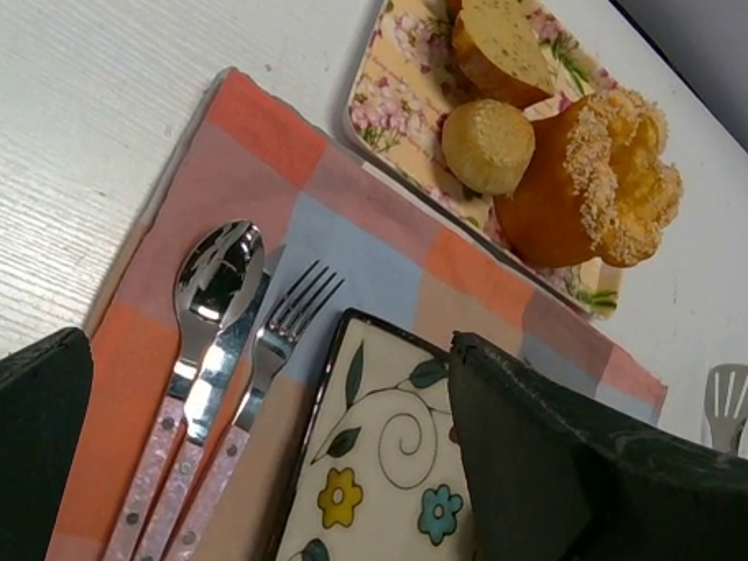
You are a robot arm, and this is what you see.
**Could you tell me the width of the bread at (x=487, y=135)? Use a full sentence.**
The bread at (x=487, y=135) has a width of 62 millimetres.

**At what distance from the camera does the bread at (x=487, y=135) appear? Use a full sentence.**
From the lens, the bread at (x=487, y=135) is about 421 millimetres away.

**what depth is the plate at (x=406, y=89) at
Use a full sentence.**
The camera is separated from the plate at (x=406, y=89) by 440 millimetres.

